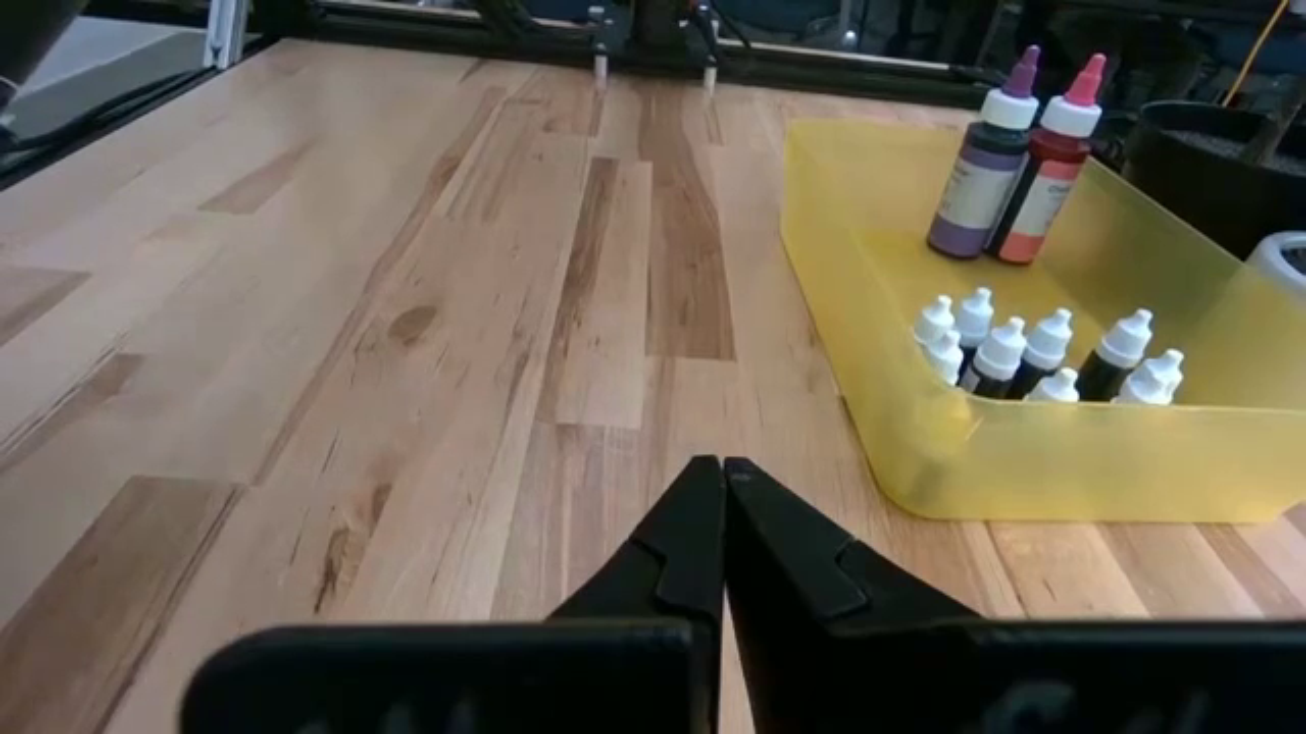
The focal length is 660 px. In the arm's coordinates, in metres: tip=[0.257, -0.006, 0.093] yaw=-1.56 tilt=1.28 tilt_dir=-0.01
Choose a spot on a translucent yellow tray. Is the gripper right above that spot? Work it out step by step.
Translucent yellow tray: at (976, 459)
Where the gripper would land: below the picture
Gap right in the picture ≈ 0.106 m
Gap up in the picture ≈ 0.087 m
Picture right, in the arm's axes = (cos(yaw), sin(yaw)) = (cos(-1.56), sin(-1.56)) = (0.011, -1.000)
Picture up, in the arm's axes = (-sin(yaw), cos(yaw)) = (1.000, 0.011)
Move = gap right · picture right + gap up · picture up = 0.106 · (0.011, -1.000) + 0.087 · (1.000, 0.011) = (0.088, -0.105) m
Target = tip + move = (0.257, -0.006) + (0.088, -0.105) = (0.345, -0.111) m
Distance to move = √(0.088² + (-0.105)²) = 0.137 m
Lined up (within 0.02 m)? 0.137 ≥ 0.02, so no
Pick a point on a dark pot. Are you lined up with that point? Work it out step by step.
Dark pot: at (1239, 200)
Where the gripper would land: below the picture
Gap right in the picture ≈ 0.272 m
Gap up in the picture ≈ 0.225 m
Picture right, in the arm's axes = (cos(yaw), sin(yaw)) = (cos(-1.56), sin(-1.56)) = (0.011, -1.000)
Picture up, in the arm's axes = (-sin(yaw), cos(yaw)) = (1.000, 0.011)
Move = gap right · picture right + gap up · picture up = 0.272 · (0.011, -1.000) + 0.225 · (1.000, 0.011) = (0.228, -0.270) m
Target = tip + move = (0.257, -0.006) + (0.228, -0.270) = (0.485, -0.276) m
Distance to move = √(0.228² + (-0.270)²) = 0.353 m
Lined up (within 0.02 m)? 0.353 ≥ 0.02, so no
